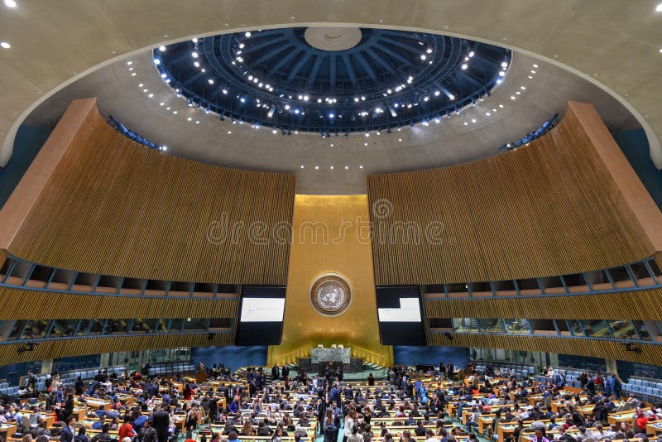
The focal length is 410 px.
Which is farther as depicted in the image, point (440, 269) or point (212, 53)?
point (440, 269)

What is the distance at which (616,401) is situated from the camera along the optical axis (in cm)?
1222

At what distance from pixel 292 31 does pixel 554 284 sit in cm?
1503

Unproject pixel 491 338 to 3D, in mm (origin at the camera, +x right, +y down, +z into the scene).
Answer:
(7334, 5363, 18812)

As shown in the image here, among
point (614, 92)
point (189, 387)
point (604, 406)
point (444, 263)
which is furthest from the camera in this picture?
point (444, 263)

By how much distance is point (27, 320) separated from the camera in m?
13.4

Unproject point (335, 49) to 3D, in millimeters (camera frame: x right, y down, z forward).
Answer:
(183, -6911, 16531)

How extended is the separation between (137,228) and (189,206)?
2577 millimetres

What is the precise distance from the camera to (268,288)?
20594mm

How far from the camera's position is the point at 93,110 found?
13.7m

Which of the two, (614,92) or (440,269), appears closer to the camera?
(614,92)

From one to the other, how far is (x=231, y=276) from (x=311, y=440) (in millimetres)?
12332

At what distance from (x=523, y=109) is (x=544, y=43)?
10.1 meters

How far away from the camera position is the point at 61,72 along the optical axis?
814cm

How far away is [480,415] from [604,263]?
7.37 m

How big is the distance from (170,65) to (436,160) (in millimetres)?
13062

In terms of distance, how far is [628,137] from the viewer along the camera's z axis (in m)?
15.0

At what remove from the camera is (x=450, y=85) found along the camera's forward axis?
17781 millimetres

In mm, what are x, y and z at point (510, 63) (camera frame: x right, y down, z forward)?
(6268, -5490, 14305)

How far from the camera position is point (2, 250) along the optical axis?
11.5m

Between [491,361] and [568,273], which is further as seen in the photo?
[491,361]

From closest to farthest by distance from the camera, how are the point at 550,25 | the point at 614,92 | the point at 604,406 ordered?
the point at 550,25
the point at 614,92
the point at 604,406

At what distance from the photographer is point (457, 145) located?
19.8 m
